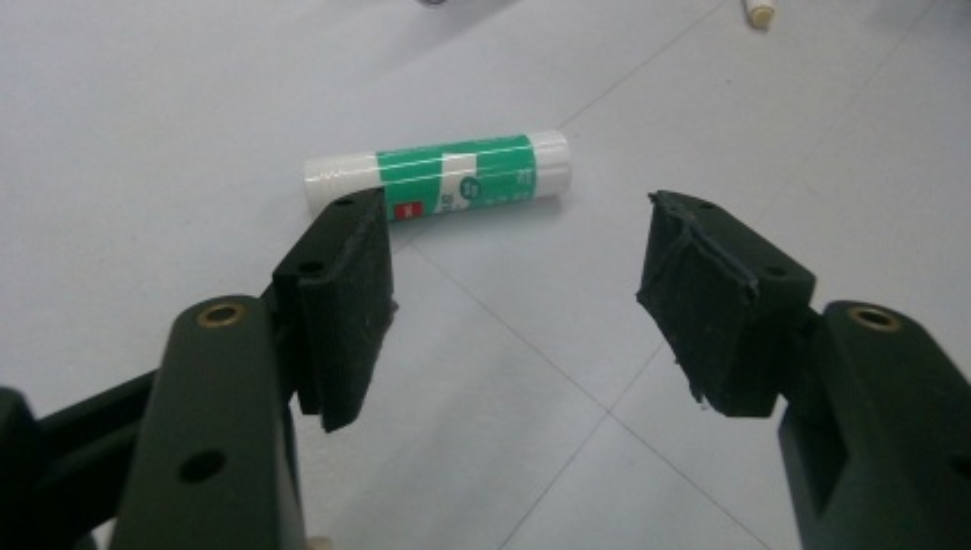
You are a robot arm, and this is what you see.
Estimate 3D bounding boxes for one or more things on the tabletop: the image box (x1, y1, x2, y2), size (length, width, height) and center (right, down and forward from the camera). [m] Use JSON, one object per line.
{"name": "green and white glue stick", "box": [305, 131, 570, 220], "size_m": [0.093, 0.020, 0.024], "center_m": [-0.016, -0.032, 0.185]}

